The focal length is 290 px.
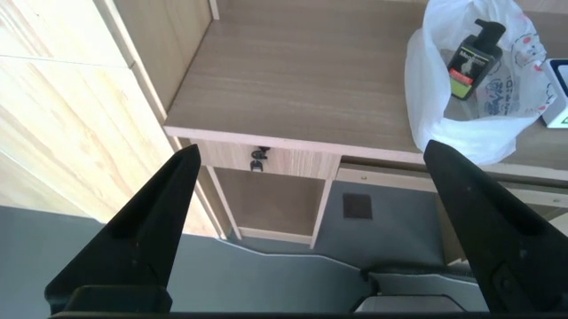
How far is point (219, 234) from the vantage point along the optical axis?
1029mm

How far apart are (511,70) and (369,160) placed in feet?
1.002

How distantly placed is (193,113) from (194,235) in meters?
0.740

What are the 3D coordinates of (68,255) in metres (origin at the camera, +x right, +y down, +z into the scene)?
(-0.799, 0.341, 1.101)

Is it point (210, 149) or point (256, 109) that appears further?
point (210, 149)

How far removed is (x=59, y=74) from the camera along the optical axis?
45.1 cm

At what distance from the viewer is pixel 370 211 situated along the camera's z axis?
3.921ft

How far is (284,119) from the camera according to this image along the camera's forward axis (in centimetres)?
51.4

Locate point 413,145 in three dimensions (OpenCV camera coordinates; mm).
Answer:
(219, -32, 488)

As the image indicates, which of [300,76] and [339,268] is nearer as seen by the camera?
[300,76]

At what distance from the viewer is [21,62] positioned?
1.446 ft

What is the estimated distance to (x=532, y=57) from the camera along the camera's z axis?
0.506 metres

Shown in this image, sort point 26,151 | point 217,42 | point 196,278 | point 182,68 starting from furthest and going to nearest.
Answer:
point 196,278 > point 26,151 > point 217,42 > point 182,68

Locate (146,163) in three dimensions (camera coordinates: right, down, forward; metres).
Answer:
(-0.298, -0.003, 0.651)

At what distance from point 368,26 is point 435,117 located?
36.7 cm

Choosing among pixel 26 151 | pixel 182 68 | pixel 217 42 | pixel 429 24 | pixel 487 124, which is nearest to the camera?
pixel 487 124

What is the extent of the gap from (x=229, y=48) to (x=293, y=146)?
11.00 inches

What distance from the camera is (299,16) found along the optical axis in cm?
69.3

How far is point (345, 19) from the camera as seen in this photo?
2.252 ft

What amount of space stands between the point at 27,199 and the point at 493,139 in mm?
1364

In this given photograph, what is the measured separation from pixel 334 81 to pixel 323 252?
28.53 inches

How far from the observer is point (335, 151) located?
1.633 ft

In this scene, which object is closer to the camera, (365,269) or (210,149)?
(210,149)
